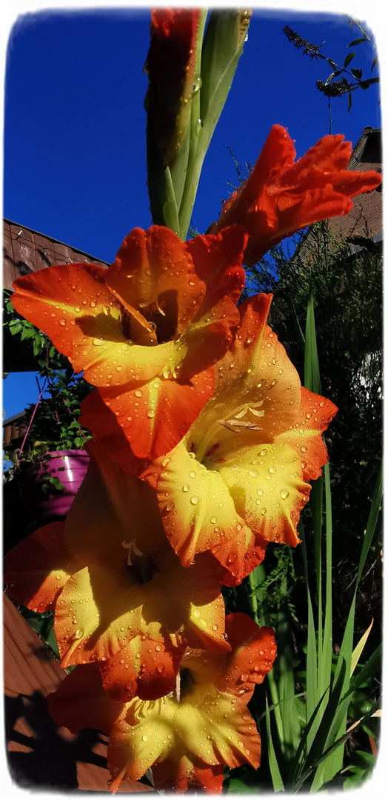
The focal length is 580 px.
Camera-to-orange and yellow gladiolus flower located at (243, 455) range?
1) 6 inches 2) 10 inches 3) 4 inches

2

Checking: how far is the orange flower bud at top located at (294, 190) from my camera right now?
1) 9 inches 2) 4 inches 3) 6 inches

1

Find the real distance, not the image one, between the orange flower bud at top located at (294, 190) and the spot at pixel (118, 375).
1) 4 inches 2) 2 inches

1

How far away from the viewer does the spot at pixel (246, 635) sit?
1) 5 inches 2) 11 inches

2

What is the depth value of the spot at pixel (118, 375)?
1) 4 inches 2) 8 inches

2

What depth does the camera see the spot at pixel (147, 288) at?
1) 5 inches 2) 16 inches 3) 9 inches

3

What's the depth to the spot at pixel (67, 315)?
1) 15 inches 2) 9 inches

2

